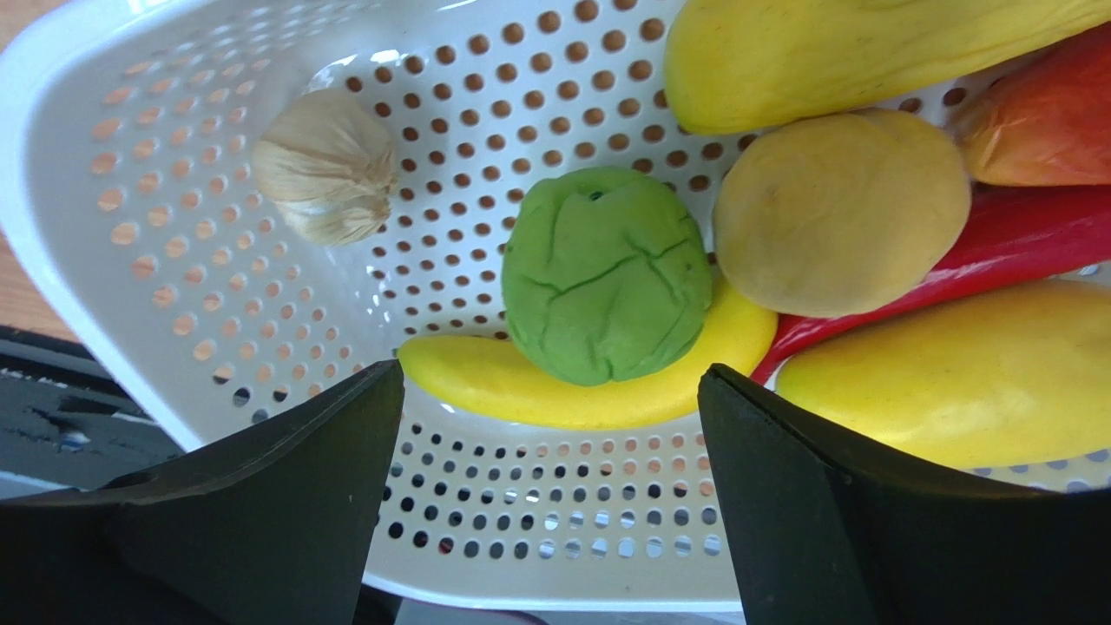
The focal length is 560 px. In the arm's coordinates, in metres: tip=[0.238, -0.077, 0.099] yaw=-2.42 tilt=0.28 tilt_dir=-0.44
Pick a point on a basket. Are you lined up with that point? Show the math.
Basket: at (157, 260)
Where the gripper would land: (555, 324)
Error right in the picture ~ -0.127 m
Error up in the picture ~ 0.013 m
Picture right, in the arm's axes = (cos(yaw), sin(yaw)) = (cos(-2.42), sin(-2.42)) = (-0.751, -0.661)
Picture up, in the arm's axes = (-sin(yaw), cos(yaw)) = (0.661, -0.751)
Move = error right * picture right + error up * picture up = -0.127 * (-0.751, -0.661) + 0.013 * (0.661, -0.751) = (0.104, 0.074) m
Goal = tip + move = (0.238, -0.077) + (0.104, 0.074) = (0.342, -0.003) m
Distance to move = sqrt(0.104**2 + 0.074**2) = 0.128 m
Lined up (within 0.02 m)? 0.128 >= 0.02, so no
